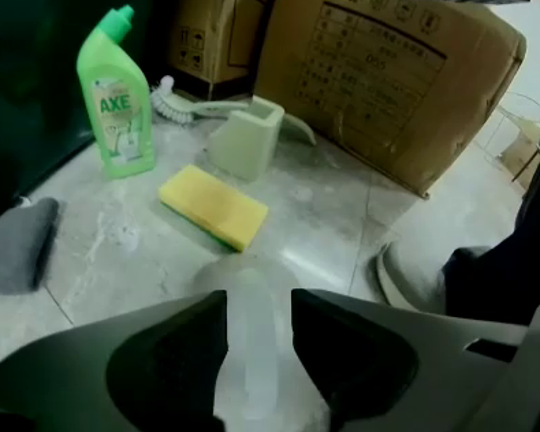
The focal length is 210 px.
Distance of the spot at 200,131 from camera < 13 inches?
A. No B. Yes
A
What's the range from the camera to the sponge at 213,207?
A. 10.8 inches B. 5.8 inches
A
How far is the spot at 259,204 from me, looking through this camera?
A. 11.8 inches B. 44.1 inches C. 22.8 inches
A
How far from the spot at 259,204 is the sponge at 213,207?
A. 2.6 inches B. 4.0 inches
A
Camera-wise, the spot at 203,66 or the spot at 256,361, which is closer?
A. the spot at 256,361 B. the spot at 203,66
A
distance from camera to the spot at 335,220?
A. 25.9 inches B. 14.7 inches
B
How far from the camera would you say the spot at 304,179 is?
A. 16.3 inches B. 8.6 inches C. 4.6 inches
A
